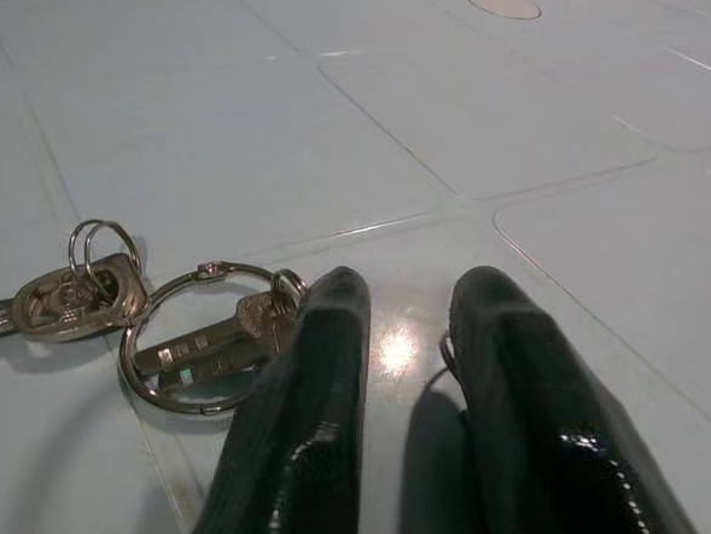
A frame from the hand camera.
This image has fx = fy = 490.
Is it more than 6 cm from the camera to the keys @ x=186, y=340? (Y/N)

Y.

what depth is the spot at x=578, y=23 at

Approx. 29 cm.

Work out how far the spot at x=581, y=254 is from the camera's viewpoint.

Approx. 14 cm.

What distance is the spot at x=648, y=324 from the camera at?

Approx. 13 cm.

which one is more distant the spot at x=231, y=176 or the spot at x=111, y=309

The spot at x=231, y=176.

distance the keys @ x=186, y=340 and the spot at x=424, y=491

Approx. 6 cm.

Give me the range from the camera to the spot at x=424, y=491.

Approx. 9 cm.

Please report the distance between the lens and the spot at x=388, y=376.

Approx. 10 cm.

